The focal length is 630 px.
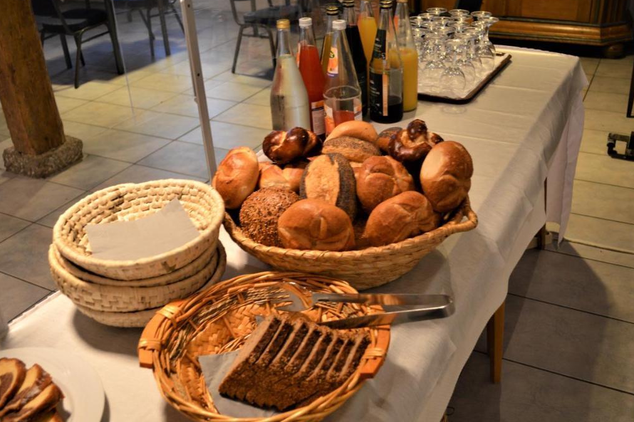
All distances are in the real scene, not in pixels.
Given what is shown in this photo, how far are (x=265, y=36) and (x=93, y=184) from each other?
1.13 meters

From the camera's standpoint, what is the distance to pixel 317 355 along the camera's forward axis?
2.34ft

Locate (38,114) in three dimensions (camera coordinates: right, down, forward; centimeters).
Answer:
(-138, -48, 316)

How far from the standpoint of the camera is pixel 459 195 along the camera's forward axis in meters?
0.94

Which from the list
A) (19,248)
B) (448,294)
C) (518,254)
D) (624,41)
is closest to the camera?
(448,294)

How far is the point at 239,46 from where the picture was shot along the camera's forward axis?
3327 mm

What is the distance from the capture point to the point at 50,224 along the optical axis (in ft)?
8.89

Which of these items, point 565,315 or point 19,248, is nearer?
point 565,315

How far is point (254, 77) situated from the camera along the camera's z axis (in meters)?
3.50

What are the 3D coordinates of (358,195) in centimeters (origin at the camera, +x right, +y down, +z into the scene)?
(6, -2, 96)

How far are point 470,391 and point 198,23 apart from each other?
7.08ft

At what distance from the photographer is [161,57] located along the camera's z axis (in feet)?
11.2

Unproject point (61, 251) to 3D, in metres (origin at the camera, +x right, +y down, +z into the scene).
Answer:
(-0.33, 0.05, 0.82)

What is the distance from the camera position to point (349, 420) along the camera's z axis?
0.73 m

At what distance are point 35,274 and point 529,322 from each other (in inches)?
69.2

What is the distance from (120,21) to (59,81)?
1276 mm

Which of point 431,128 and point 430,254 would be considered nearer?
point 430,254

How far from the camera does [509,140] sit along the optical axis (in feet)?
4.62

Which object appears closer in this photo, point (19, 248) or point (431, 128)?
point (431, 128)

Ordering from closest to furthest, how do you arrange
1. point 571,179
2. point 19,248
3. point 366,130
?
point 366,130 < point 571,179 < point 19,248

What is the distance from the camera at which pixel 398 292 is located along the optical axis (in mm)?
941

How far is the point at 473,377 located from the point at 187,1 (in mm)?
1179

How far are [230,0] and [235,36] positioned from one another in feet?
0.65
